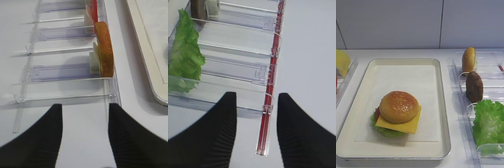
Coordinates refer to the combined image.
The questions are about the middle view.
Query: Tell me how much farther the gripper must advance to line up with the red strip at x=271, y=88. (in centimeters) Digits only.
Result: 17.9
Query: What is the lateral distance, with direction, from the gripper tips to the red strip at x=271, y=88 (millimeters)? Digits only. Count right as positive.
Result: 20
